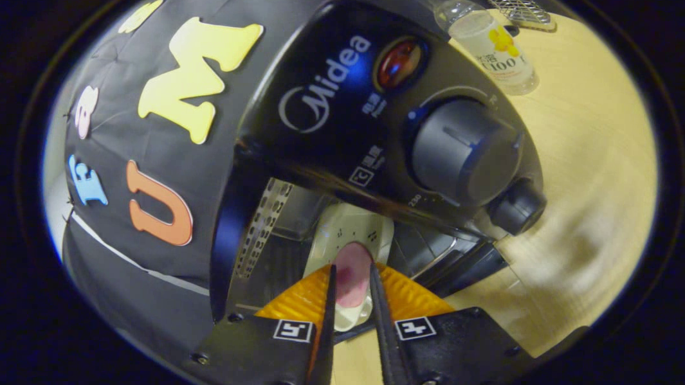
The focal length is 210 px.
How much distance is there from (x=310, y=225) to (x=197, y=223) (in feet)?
1.461

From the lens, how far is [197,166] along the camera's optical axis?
45.4 cm

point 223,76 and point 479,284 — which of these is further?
point 223,76

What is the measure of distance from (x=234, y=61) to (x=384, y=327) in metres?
0.554

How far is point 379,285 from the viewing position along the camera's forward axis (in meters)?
0.104

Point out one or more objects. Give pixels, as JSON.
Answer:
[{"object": "black electric oven", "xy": [346, 142]}]

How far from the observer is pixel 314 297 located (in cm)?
9.5

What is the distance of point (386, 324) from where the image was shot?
0.218ft

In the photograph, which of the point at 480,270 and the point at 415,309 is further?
the point at 480,270

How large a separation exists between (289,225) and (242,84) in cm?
38.0

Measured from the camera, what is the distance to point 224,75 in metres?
0.344

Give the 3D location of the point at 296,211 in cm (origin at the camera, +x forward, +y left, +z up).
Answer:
(41.9, 9.6, -4.4)

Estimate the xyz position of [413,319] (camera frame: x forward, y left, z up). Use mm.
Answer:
(64, -28, -58)

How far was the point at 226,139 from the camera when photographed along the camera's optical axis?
0.430m

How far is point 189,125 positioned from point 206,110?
0.065 metres

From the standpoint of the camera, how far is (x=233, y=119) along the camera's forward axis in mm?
406

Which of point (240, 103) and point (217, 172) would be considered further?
point (217, 172)

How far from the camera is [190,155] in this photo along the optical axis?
1.416 ft
